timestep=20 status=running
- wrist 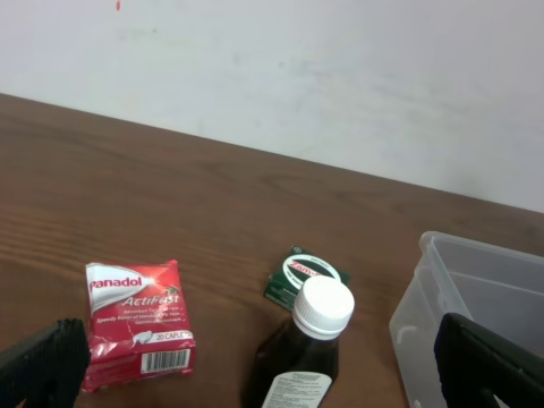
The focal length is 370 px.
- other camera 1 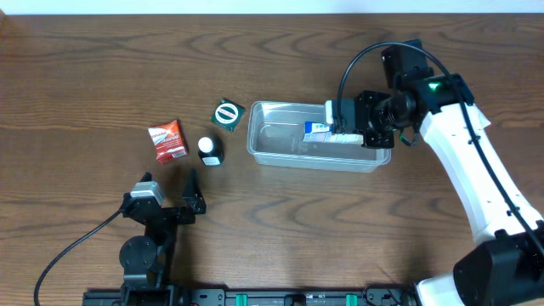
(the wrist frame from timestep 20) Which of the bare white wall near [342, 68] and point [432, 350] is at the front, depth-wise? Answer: That would be point [432, 350].
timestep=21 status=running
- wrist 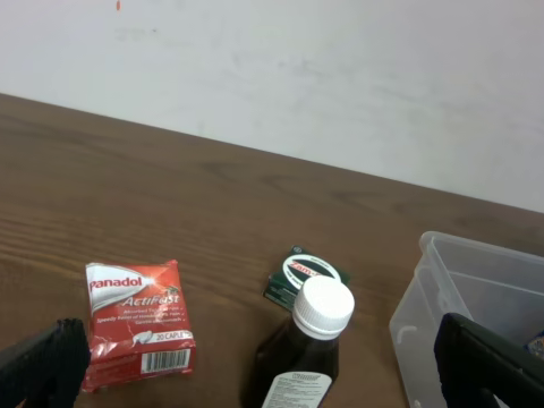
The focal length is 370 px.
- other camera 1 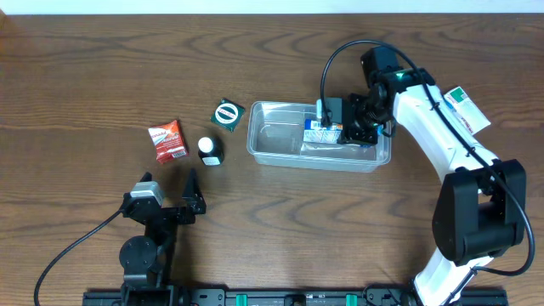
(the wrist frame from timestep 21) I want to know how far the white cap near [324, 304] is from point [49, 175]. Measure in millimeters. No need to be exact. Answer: Just about 367 mm.
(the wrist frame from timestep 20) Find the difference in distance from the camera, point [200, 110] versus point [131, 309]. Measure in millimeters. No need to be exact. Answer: 332 mm more distance.
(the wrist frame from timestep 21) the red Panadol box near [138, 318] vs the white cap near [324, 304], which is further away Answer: Looks like the red Panadol box.
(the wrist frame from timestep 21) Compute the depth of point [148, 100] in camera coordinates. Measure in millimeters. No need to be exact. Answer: About 568 mm from the camera.
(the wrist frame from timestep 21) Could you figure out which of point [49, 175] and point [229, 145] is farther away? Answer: Point [229, 145] is deeper.
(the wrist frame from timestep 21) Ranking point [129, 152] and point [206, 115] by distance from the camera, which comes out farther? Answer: Point [206, 115] lies farther out.
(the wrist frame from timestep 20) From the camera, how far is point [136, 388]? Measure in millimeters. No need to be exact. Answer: Roughly 240 mm.
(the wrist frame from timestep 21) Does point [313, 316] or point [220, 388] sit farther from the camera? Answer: Point [220, 388] is further.
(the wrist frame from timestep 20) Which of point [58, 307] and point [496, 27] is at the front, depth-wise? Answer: Point [58, 307] is closest.
